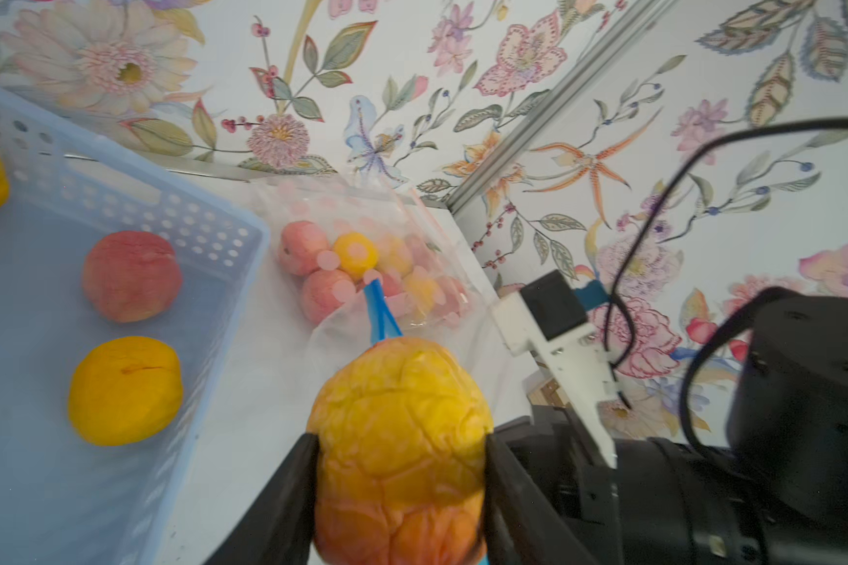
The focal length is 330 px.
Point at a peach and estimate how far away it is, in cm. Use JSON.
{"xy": [399, 454], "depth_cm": 7.7}
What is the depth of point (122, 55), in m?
0.322
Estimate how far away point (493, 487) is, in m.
0.082
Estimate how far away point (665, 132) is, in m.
0.562
